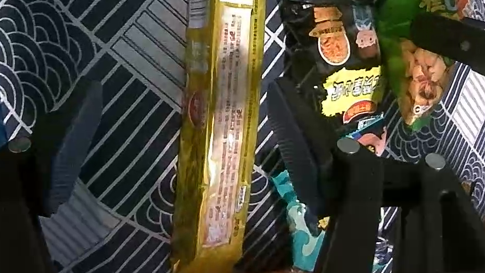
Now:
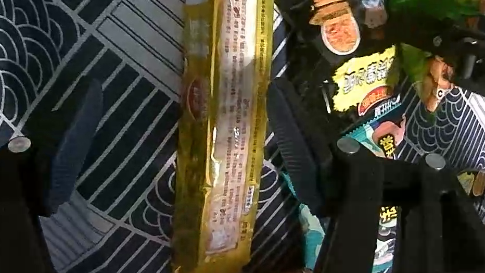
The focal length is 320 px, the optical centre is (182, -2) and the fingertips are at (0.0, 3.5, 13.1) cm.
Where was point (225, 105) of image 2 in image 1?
[221, 115]
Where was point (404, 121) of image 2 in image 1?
[384, 134]
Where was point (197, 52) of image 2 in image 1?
[198, 69]
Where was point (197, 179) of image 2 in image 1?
[195, 180]
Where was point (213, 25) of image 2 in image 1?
[212, 45]
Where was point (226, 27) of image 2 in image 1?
[222, 48]
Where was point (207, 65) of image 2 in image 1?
[206, 79]
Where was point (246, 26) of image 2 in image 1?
[240, 47]
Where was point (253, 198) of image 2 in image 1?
[244, 198]
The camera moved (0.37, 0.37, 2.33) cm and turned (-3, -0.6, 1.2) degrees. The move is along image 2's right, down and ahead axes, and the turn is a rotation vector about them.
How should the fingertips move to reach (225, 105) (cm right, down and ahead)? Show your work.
Same point in image 1: (221, 115)
Lens distortion: small
Corrected for the turn = (221, 115) rotated by (3, 0.6, -1.2) degrees = (226, 96)
Shift in y = 96 - 105 = -9 px, too small to triangulate
Depth ~ 12.9 cm
Right of the camera ~ 1.8 cm
Down from the camera ~ 4.5 cm
From the fingertips = (right, down, depth) - fingertips = (1.8, 4.5, 12.9) - (0.0, 3.5, 13.1) = (1.8, 1.0, -0.2) cm
Would closing now pinch that exact spot? yes
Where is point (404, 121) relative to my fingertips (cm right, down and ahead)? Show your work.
Same point in image 1: (384, 134)
Lens distortion: too large to triangulate
Depth ~ 16.2 cm
Right of the camera ~ 14.7 cm
Down from the camera ~ 8.1 cm
From the fingertips = (right, down, depth) - fingertips = (14.7, 8.1, 16.2) - (0.0, 3.5, 13.1) = (14.7, 4.6, 3.1) cm
Would closing now pinch that exact spot? no
